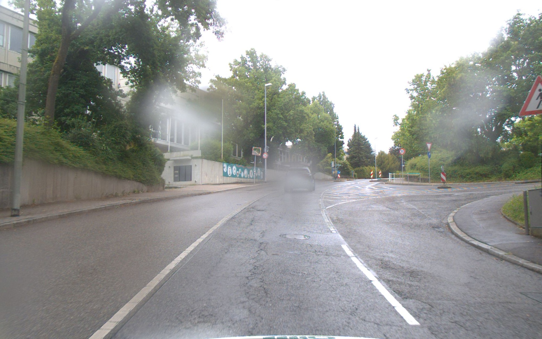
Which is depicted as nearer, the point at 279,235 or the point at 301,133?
the point at 279,235

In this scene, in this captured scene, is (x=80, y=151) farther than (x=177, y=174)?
No

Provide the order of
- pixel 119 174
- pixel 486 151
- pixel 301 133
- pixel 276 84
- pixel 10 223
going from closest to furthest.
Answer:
pixel 10 223, pixel 119 174, pixel 486 151, pixel 276 84, pixel 301 133

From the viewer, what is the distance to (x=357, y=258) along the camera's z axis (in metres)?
8.34

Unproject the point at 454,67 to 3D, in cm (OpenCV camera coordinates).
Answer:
(1792, -948, 4553)

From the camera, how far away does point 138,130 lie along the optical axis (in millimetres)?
25005

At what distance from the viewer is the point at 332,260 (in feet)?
26.4

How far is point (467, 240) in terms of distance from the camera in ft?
35.8

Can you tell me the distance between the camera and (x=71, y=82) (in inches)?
950

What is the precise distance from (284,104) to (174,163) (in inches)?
582

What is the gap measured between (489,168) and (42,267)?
40551 millimetres

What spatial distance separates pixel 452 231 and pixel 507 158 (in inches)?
1271

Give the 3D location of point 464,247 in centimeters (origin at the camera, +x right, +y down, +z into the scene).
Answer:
(417, 170, 1007)

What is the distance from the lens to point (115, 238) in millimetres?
9891

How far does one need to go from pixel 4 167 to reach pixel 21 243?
618 cm

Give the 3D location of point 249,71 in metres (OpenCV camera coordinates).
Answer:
(-3.47, -12.23, 61.68)

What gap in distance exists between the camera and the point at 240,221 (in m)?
13.8

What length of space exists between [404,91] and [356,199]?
4690cm

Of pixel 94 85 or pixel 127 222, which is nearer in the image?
pixel 127 222

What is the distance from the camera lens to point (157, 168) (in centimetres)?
3036

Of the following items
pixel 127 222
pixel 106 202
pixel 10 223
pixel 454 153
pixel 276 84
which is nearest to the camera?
pixel 10 223

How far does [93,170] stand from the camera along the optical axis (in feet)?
63.9

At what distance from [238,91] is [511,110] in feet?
93.9
